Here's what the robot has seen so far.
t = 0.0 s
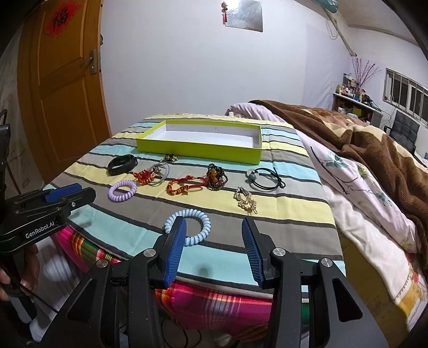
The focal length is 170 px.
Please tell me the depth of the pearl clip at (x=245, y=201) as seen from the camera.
0.230 m
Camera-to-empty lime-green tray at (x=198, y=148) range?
0.319 m
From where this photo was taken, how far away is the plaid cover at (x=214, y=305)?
0.117 m
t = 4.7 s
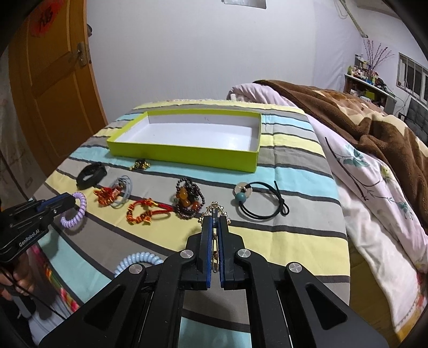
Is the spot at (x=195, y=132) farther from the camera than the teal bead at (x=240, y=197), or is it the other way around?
the spot at (x=195, y=132)
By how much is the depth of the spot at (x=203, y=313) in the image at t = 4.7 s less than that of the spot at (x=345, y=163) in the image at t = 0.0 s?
0.288 m
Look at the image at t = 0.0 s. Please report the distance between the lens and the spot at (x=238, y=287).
0.126 m
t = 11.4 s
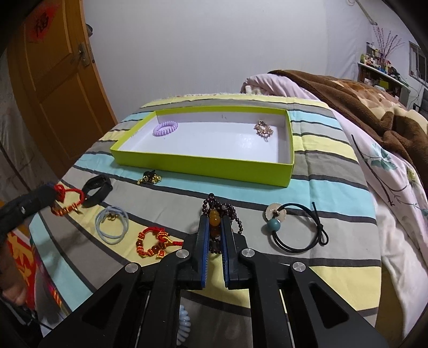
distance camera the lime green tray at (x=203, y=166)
0.192 m
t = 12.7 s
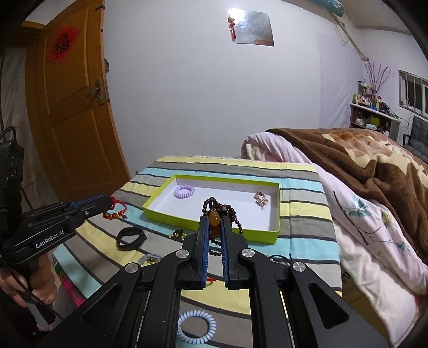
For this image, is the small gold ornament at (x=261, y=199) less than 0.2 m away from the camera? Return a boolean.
false
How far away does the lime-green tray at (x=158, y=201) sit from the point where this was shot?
0.383 m
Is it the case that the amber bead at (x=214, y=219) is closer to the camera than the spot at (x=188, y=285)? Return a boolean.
false
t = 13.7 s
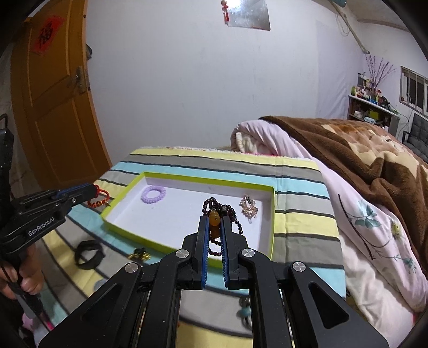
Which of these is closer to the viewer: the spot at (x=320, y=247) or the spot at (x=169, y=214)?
the spot at (x=320, y=247)
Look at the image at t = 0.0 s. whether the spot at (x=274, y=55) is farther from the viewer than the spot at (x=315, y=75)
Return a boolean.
false
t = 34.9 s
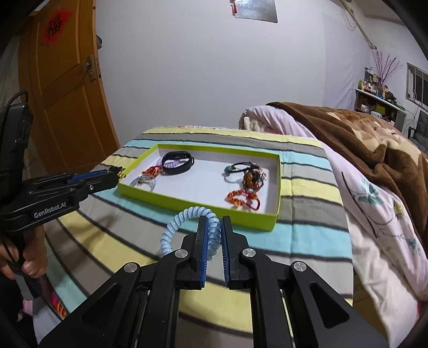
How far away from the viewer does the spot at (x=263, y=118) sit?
0.639 m
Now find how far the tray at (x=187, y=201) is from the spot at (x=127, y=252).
0.113 m
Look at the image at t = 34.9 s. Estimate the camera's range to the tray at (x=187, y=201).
0.215 m
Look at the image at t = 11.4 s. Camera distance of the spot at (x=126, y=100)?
1.148 m
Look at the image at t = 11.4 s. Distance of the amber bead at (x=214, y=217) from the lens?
0.120 m
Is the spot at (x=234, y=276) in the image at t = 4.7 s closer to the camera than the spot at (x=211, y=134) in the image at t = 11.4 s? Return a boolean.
true
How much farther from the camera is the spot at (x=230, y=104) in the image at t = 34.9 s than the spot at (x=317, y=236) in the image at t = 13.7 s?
1.099 m
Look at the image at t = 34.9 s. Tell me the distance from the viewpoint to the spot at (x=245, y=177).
0.271 m
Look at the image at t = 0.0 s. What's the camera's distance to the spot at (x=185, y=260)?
0.155 m
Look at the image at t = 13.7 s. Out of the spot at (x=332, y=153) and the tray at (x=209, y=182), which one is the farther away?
the spot at (x=332, y=153)
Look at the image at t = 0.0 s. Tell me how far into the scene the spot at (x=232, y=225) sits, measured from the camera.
0.195 m
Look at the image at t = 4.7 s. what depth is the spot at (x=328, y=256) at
0.123 m
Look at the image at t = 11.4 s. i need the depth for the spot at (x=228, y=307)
0.102 m
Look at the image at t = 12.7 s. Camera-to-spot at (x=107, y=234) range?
0.306 m
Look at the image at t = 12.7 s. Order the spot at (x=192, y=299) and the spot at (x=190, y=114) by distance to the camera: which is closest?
the spot at (x=192, y=299)
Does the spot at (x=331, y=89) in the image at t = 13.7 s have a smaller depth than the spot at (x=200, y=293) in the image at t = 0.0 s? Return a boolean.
false
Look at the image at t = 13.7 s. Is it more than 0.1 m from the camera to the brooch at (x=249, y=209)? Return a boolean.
true
